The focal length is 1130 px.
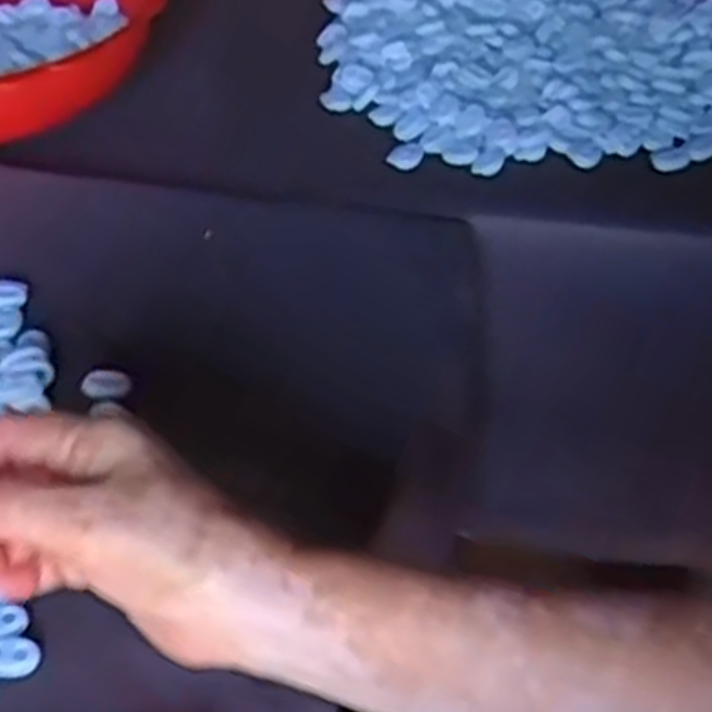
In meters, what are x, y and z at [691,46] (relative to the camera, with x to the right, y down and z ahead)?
(0.222, -0.204, 0.761)

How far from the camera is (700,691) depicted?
1.142 feet

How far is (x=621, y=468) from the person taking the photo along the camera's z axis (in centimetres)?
70.0

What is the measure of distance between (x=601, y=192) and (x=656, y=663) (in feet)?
1.235

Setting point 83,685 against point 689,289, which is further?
point 689,289

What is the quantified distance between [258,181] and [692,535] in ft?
1.193

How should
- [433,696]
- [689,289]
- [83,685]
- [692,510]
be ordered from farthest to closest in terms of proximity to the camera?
[692,510] → [689,289] → [83,685] → [433,696]

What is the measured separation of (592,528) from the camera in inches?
29.15

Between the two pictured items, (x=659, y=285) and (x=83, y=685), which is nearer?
(x=83, y=685)

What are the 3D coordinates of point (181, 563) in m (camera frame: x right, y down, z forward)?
(-0.054, 0.065, 0.352)

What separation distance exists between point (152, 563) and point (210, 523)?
0.022 metres

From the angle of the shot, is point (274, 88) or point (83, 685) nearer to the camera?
point (83, 685)

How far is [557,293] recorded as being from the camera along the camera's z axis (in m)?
0.660

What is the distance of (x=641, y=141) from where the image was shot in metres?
0.701

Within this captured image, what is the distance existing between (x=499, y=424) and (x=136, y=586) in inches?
14.88

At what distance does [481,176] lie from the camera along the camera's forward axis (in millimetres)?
694

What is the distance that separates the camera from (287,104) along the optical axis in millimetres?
764

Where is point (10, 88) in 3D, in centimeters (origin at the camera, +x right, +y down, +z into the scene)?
(-19.2, -14.7, 65.8)

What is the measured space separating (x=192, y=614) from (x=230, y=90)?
19.02 inches

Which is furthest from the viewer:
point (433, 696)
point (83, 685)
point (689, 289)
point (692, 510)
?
point (692, 510)

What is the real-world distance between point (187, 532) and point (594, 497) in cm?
41.5

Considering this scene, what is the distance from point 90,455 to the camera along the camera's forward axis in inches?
14.80

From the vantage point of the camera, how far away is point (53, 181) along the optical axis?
26.66 inches
